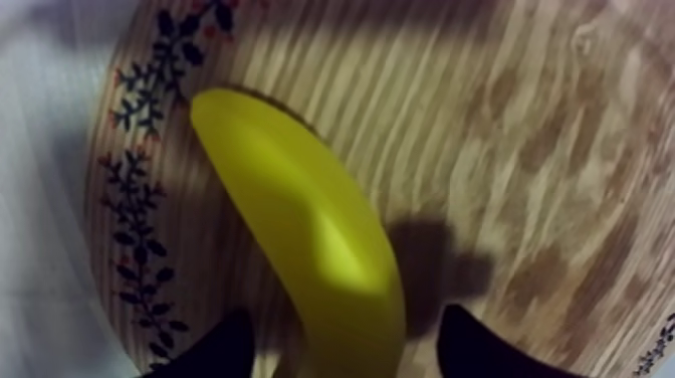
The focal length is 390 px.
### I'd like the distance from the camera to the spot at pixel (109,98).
About 11.9 cm.

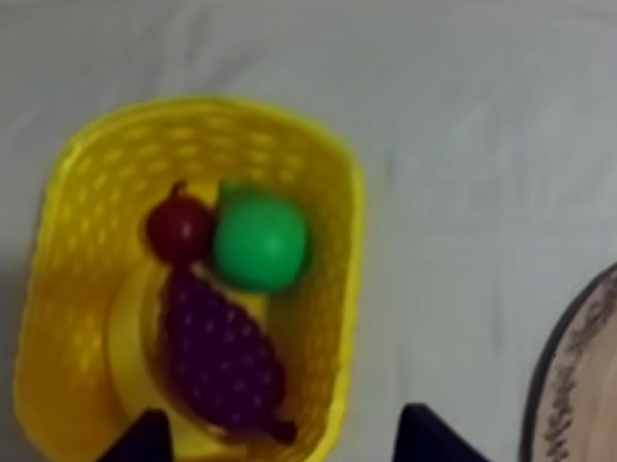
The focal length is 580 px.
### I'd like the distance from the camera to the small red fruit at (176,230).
About 39.0 cm.

